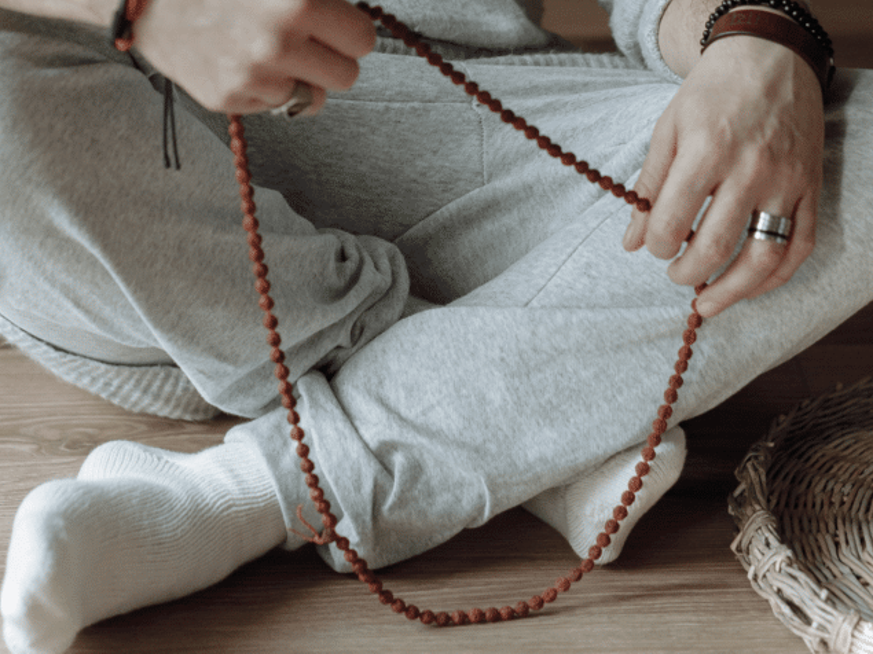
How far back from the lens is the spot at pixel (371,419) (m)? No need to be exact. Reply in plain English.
The spot at pixel (371,419) is at a depth of 1.02 metres.

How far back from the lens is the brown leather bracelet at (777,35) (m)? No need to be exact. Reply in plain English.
The brown leather bracelet at (777,35) is at a depth of 0.98 metres.

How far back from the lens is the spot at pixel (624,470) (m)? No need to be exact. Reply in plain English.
The spot at pixel (624,470) is at a depth of 1.01 metres.

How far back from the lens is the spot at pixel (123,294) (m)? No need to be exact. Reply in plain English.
The spot at pixel (123,294) is at a depth of 0.99 metres.

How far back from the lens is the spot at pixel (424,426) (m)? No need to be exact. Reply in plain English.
The spot at pixel (424,426) is at a depth of 1.02 metres.

